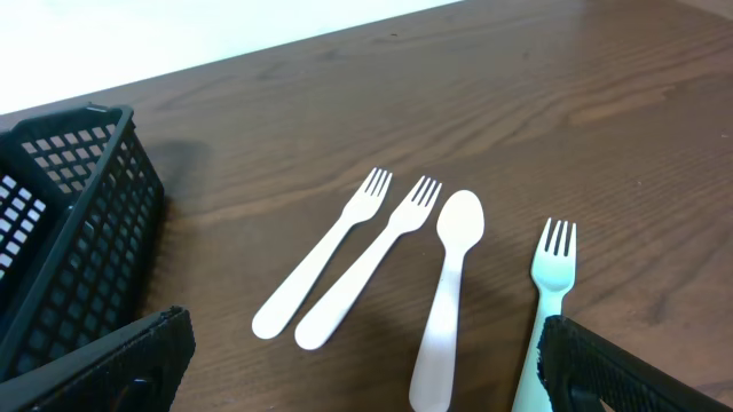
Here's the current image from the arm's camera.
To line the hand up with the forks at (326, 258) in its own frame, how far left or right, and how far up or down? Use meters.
left 0.028 meters, then down 0.079 meters
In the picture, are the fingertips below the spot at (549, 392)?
no
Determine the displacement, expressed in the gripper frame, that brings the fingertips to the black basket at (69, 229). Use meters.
left 0.165 meters, then down 0.027 meters, then forward 0.109 meters
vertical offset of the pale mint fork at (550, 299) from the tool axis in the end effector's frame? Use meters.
down 0.076 meters
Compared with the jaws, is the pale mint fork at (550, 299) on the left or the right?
right
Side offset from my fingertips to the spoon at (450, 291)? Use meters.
right 0.057 meters
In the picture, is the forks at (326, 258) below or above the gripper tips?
above
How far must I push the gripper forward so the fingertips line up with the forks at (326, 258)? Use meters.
0.162 meters
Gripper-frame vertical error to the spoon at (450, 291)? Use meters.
down 0.082 meters
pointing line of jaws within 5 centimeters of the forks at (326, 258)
no
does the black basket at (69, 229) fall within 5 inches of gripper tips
no
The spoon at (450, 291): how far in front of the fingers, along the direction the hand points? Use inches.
5.0 inches
